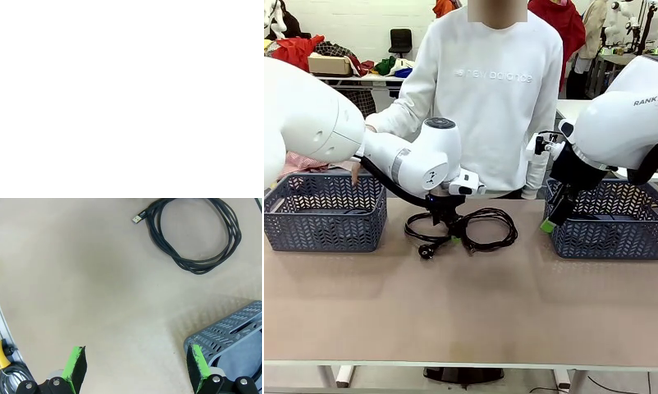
I want to know how far the braided black coil located at <196, 229> is from the camera. Answer: Its depth is about 33.1 centimeters.
What depth does the camera see point <28, 308> at? Answer: The camera is 32.0 centimeters from point <28, 308>.
From this vantage point, how far off is point <59, 273>? Answer: Close to 32.1 centimeters.
Find the depth of point <12, 277>. Answer: Roughly 31.5 centimeters.
what is distance of point <157, 276> to the camera Answer: Roughly 33.0 centimeters.
I'd like to know the distance between the braided black coil located at <196, 229> and point <43, 212>. Answer: They're about 29.3 centimeters apart.
Range to point <43, 212>? Answer: 31.3 centimeters or so.
